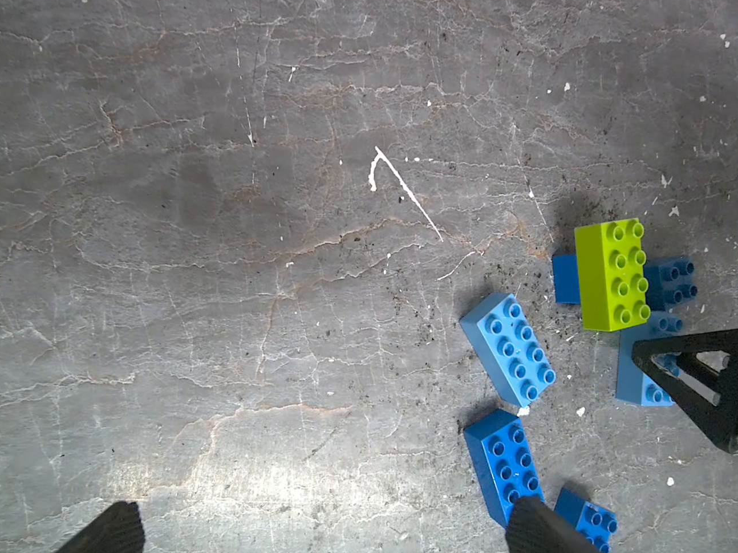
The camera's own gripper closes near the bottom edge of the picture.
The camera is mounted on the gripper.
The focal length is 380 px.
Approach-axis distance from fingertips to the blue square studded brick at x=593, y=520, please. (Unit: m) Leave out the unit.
0.110

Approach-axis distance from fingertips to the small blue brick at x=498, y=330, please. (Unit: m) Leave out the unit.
0.142

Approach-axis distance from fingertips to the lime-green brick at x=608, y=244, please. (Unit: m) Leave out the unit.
0.164

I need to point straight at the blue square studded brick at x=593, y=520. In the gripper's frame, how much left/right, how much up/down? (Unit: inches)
right by 7.3, down by 5.9

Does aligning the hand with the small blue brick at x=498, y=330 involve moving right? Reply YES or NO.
YES

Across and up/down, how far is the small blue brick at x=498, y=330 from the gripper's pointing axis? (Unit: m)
right by 0.107, down by 0.029

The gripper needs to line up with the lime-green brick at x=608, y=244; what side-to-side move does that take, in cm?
right by 17.5

